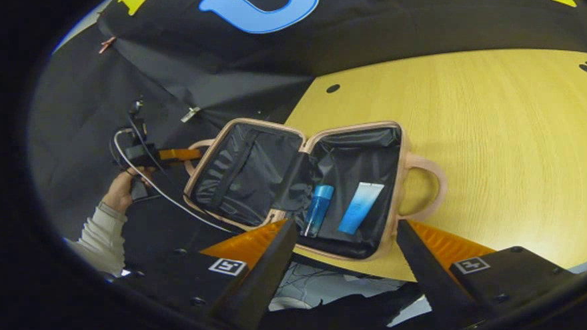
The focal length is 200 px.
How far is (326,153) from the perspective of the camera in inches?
18.70

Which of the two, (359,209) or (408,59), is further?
(408,59)

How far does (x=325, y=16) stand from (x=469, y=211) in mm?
680

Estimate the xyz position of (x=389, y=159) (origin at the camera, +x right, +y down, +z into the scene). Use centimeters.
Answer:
(18.7, -1.3, 36.5)

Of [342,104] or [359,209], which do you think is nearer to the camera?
[359,209]

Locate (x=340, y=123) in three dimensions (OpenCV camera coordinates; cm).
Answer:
(12.8, -13.0, 54.0)

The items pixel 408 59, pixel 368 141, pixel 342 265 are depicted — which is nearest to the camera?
pixel 342 265

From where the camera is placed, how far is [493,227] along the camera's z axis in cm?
16.9

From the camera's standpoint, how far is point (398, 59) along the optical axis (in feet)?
1.76

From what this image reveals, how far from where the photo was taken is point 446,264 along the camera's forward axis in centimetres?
6.4

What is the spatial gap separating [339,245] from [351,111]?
0.41 m

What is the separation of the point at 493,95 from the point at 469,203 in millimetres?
313

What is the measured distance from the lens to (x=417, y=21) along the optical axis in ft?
1.12

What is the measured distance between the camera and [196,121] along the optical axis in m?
0.75

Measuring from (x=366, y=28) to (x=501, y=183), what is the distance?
0.60 metres

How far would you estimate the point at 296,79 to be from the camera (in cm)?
75.6

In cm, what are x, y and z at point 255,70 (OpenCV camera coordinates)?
(-16.2, -39.2, 66.7)

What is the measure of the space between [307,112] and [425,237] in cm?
64.1

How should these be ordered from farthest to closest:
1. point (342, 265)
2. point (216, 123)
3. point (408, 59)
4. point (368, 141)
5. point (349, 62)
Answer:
point (216, 123)
point (349, 62)
point (408, 59)
point (368, 141)
point (342, 265)

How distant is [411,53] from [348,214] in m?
0.61

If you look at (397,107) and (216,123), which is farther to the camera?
(216,123)

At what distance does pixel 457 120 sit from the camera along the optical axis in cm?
30.3

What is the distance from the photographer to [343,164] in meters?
0.44
